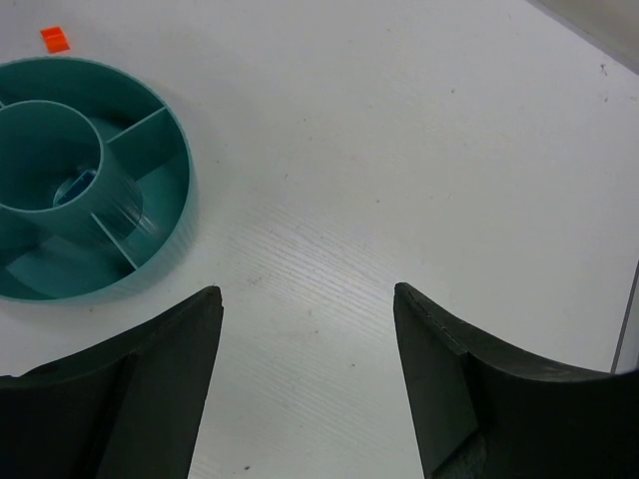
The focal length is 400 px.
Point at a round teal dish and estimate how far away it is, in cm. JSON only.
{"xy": [78, 200], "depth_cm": 19.9}
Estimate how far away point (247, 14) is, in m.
0.378
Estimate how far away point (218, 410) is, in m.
0.301
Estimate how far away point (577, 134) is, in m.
0.438
